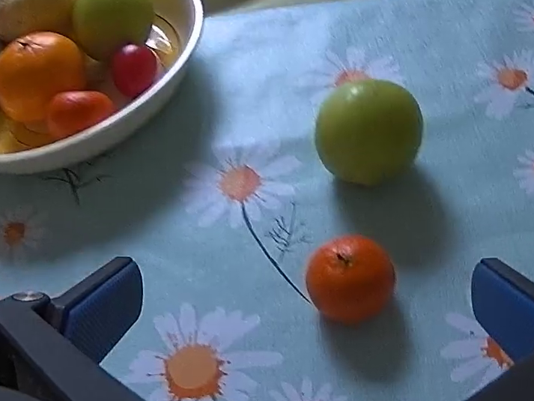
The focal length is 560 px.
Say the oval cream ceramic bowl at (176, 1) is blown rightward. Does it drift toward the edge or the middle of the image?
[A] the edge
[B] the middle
B
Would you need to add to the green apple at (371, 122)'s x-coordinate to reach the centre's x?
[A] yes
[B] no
B
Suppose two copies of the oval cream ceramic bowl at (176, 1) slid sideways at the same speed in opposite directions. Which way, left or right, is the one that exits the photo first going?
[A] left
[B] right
A
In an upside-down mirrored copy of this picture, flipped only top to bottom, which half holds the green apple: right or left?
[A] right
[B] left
A
